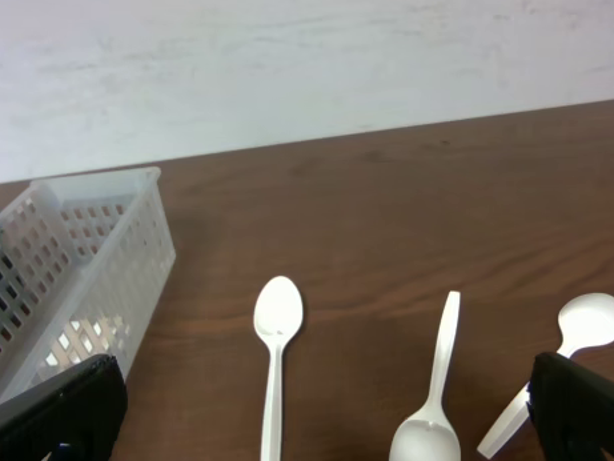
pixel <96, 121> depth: 22.8 inches
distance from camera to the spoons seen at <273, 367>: 12.1 inches
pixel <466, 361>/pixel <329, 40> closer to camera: Pixel <466, 361>
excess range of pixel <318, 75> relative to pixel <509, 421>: 12.0 inches
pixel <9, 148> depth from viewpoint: 23.5 inches
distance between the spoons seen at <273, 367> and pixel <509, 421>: 6.1 inches
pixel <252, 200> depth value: 20.0 inches
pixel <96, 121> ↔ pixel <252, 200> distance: 9.9 inches
